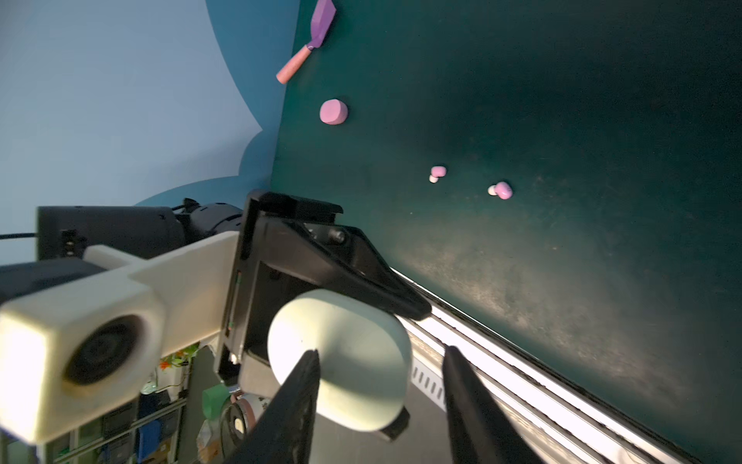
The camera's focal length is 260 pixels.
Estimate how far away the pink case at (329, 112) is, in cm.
53.8
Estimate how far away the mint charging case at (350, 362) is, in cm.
10.3
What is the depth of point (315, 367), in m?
0.09
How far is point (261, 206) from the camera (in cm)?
14.2
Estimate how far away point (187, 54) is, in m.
0.53
